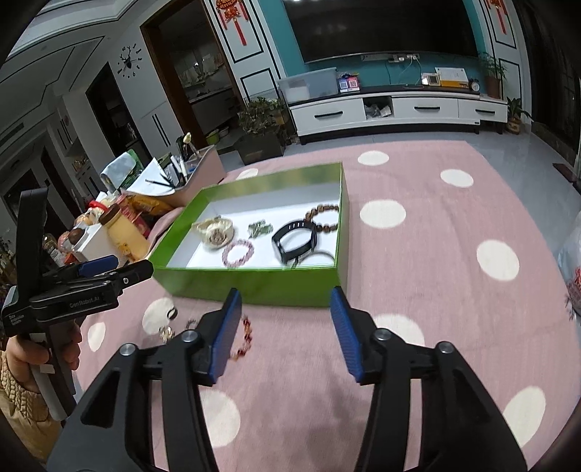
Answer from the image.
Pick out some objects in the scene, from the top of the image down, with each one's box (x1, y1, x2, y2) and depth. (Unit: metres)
1. clear plastic storage box: [278, 68, 338, 105], 1.475 m
2. white tv cabinet: [289, 86, 508, 144], 1.350 m
3. green box: [150, 163, 349, 307], 0.329 m
4. brown bead bracelet: [305, 204, 339, 233], 0.359 m
5. yellow jar: [99, 204, 150, 262], 0.399 m
6. black smart band: [272, 220, 317, 265], 0.290 m
7. brown bead bracelet: [230, 315, 252, 361], 0.221 m

